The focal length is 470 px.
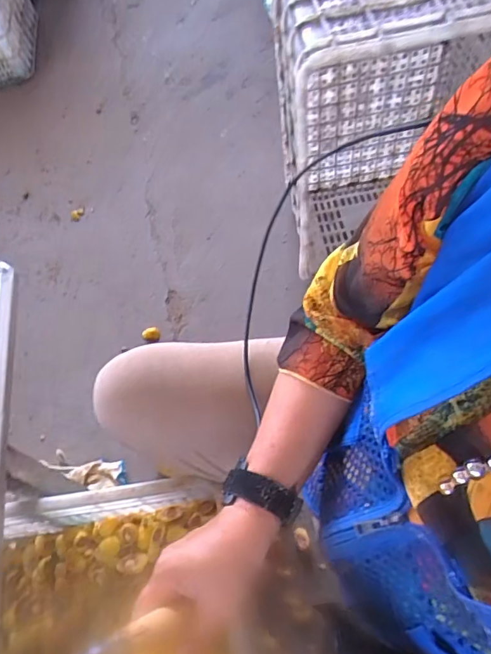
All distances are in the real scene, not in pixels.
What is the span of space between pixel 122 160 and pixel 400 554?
1.366 meters

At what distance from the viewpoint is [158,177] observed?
4.496 feet

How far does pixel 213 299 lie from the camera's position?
1.137 m

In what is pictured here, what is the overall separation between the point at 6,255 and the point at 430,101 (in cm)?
113.2

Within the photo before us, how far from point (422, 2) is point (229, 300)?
675 mm

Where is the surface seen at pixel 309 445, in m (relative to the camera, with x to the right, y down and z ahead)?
(0.050, 0.093, 0.376)

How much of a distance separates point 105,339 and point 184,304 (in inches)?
8.00

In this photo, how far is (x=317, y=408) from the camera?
15.01 inches

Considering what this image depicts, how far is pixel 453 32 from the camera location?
674 millimetres

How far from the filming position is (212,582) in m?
0.333

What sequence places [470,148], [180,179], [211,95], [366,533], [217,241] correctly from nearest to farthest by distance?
1. [470,148]
2. [366,533]
3. [217,241]
4. [180,179]
5. [211,95]

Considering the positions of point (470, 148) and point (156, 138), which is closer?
point (470, 148)

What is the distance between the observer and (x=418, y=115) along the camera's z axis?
106.4 centimetres

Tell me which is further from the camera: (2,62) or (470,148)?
(2,62)

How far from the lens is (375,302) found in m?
0.343

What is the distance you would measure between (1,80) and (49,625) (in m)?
1.829

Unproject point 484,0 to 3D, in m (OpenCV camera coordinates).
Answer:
(0.348, -0.475, 0.687)

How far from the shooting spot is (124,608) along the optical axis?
663 millimetres

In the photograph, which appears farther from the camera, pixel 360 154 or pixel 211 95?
pixel 211 95

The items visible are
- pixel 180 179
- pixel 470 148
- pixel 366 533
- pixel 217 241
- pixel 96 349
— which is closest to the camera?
pixel 470 148

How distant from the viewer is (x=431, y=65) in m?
0.974

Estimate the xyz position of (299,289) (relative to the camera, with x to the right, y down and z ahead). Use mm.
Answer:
(126, -89, 1126)

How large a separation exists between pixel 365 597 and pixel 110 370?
330 millimetres
